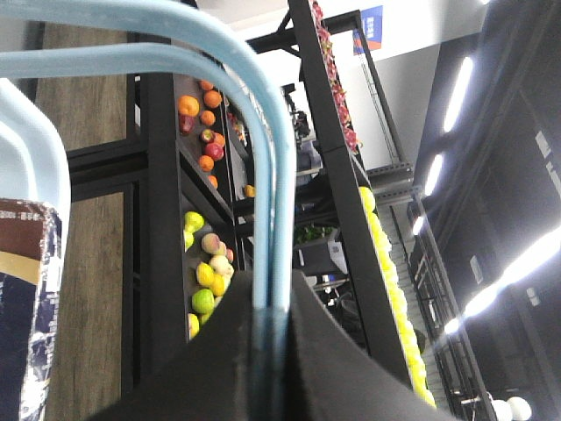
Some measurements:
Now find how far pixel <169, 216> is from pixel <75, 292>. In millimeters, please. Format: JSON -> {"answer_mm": 371}
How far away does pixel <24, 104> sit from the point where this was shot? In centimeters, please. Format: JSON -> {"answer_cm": 23.1}
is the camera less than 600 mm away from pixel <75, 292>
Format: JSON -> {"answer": false}
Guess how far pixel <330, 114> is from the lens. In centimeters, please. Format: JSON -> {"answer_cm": 180.3}
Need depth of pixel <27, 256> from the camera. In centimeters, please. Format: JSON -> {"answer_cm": 20.8}
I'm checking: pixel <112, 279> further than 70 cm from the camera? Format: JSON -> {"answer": true}
